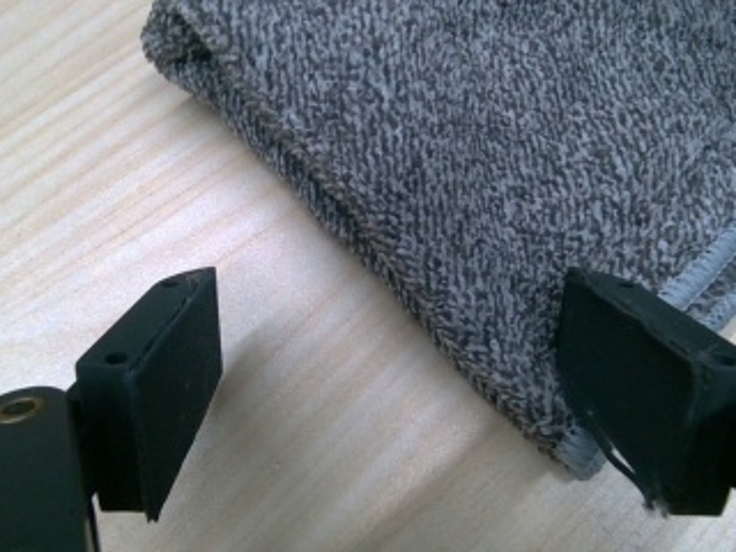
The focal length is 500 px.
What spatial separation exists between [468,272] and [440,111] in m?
0.037

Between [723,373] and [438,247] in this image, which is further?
[438,247]

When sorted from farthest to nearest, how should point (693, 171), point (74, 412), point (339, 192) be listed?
1. point (693, 171)
2. point (339, 192)
3. point (74, 412)

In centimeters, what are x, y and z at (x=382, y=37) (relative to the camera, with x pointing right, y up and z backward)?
(0.3, 5.3, -11.2)

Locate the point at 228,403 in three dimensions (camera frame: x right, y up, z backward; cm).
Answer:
(-3.0, -2.7, -10.6)

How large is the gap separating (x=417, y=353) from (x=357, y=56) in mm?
67

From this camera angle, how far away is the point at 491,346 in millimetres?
102

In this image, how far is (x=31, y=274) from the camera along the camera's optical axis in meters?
0.116

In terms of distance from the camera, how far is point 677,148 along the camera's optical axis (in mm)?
119

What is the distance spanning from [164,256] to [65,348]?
30 mm

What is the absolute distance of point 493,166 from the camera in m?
0.113

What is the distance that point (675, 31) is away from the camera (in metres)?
0.128

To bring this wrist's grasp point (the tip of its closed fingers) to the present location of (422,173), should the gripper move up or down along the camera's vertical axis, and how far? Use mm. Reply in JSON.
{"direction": "up", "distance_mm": 30}

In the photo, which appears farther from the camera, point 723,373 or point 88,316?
point 88,316

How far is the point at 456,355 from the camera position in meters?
0.106

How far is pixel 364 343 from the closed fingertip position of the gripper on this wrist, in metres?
0.009

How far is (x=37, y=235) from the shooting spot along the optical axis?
12.0 cm

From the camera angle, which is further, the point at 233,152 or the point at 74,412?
the point at 233,152

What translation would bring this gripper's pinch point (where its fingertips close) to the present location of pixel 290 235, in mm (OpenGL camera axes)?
(-23, 17, -8)

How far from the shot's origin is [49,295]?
0.373 ft

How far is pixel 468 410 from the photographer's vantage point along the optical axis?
10.7cm

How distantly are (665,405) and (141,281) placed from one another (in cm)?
10.6

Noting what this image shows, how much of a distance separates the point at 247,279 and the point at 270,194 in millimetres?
23

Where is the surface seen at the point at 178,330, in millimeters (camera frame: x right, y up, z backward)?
(-28, -8, -73)

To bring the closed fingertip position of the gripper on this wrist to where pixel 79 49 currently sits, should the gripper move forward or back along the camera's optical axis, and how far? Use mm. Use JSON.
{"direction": "forward", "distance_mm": 29}

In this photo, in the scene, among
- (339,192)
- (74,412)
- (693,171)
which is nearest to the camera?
(74,412)

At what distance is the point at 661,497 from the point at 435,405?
0.148 ft
